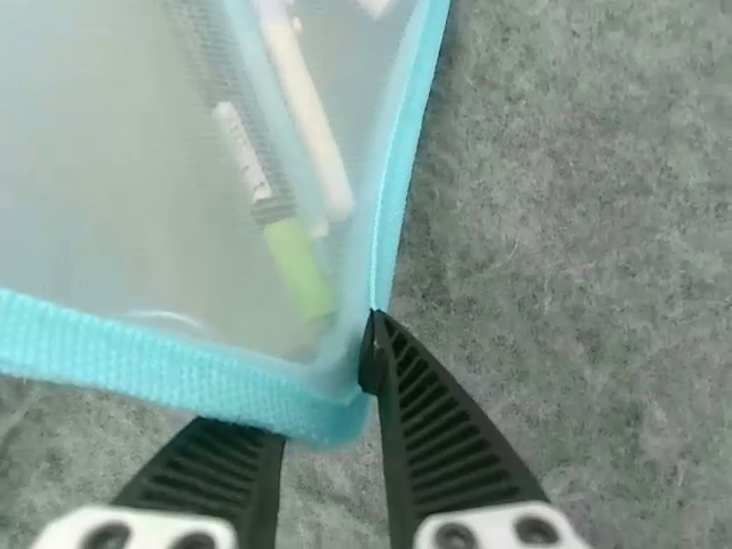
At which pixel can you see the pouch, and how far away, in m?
(137, 173), 0.177 m

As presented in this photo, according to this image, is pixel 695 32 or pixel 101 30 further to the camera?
pixel 695 32

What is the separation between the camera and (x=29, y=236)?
0.171 meters

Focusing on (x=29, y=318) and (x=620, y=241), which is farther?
(x=620, y=241)

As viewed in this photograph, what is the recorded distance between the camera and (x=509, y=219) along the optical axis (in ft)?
0.660

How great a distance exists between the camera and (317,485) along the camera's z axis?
18.8cm

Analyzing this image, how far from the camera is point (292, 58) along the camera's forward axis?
0.187 metres

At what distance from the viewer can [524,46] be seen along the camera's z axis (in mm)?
206

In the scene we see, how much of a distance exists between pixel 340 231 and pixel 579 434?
12.0cm

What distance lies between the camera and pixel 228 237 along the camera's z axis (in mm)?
177

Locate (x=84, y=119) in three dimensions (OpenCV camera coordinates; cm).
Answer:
(-9.9, -5.3, 17.6)

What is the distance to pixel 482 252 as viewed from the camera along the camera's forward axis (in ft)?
0.653

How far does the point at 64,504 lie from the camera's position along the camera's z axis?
0.179m

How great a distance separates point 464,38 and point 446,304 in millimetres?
105

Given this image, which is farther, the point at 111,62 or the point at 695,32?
the point at 695,32

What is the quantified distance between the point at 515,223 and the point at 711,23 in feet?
0.405

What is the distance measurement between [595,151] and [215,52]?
0.491 ft

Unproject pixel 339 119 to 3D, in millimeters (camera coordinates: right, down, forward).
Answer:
(-14, -56, 186)
